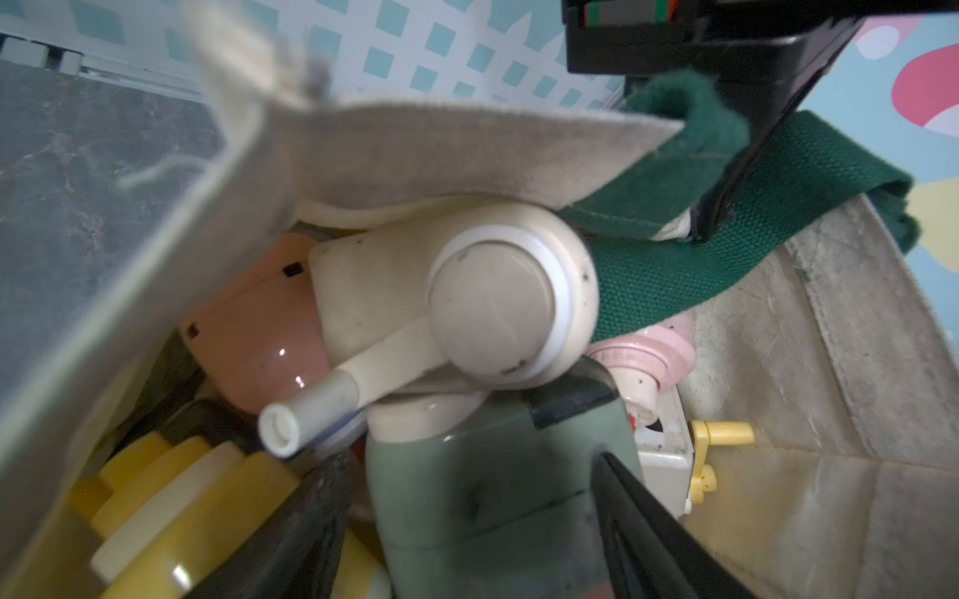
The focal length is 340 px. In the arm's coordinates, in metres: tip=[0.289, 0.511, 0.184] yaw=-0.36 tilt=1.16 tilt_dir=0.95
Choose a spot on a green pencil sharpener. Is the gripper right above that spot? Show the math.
Green pencil sharpener: pixel (493, 507)
Going straight down, the gripper lands at: (473, 483)
Offset right in the image ≈ 0.007 m
Offset up in the image ≈ -0.006 m
Image right, in the arm's axes = (cos(yaw), sin(yaw)) = (cos(-0.36), sin(-0.36)) = (0.936, -0.352)
Image up, in the arm's axes = (-sin(yaw), cos(yaw)) = (0.352, 0.936)
Move = offset right × image right + offset up × image up = 0.007 × (0.936, -0.352) + (-0.006) × (0.352, 0.936) = (0.004, -0.008) m
Goal = tip + move = (0.289, 0.511) + (0.004, -0.008) = (0.293, 0.503) m
Length of the move = √(0.004² + (-0.008)²) = 0.009 m
Lined up (within 0.02 m)? 0.009 < 0.02, so yes
